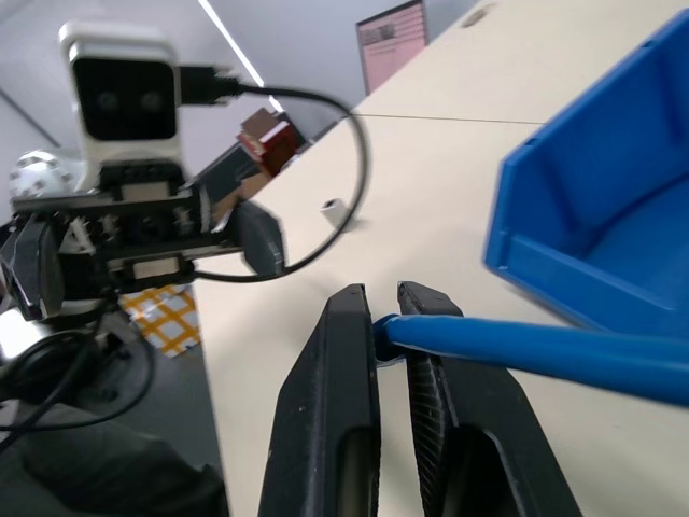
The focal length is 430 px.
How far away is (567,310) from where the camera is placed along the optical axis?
0.200 meters

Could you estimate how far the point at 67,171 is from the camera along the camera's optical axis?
0.930 ft

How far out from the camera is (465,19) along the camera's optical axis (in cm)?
76.8

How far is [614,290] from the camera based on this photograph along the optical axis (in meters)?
0.175

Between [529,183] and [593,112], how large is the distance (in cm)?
5.2

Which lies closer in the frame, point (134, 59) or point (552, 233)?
point (134, 59)

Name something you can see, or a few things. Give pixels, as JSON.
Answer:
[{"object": "cable", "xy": [517, 347]}, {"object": "white coupler", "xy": [335, 208]}]

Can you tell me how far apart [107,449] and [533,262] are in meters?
0.864

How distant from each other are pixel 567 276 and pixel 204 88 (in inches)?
7.55

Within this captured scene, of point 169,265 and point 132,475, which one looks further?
point 132,475

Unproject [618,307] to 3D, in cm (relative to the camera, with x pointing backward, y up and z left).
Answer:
(-17.6, -1.9, -11.6)

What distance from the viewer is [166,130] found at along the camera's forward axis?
0.194 meters

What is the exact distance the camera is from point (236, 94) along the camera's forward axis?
209 mm

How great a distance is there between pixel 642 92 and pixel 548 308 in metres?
0.129

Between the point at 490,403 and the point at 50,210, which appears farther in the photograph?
the point at 50,210

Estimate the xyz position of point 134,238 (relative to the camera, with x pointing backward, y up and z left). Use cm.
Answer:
(-19.0, 1.0, 9.2)

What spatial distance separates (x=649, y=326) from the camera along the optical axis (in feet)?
0.540

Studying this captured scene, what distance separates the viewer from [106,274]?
0.622ft
